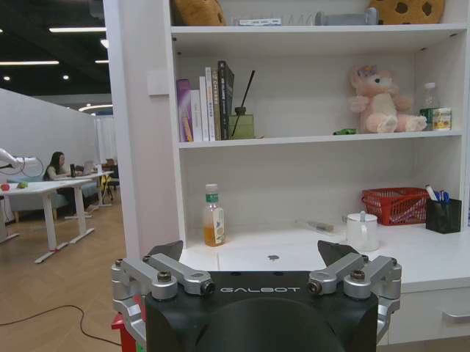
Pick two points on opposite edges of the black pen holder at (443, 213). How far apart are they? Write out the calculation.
True span ≈ 10.2 cm
Endpoints: (443, 203), (443, 233)
Apparent span = 233 - 203 = 30 px
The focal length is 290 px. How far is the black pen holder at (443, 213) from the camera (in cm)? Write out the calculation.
Depth = focal length * true span / apparent span = 290 * 10.2 / 30 = 98.6 cm
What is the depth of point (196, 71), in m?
1.115
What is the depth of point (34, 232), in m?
4.009
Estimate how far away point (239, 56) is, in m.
1.108
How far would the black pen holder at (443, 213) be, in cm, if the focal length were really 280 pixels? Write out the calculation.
Depth = focal length * true span / apparent span = 280 * 10.2 / 30 = 95.2 cm
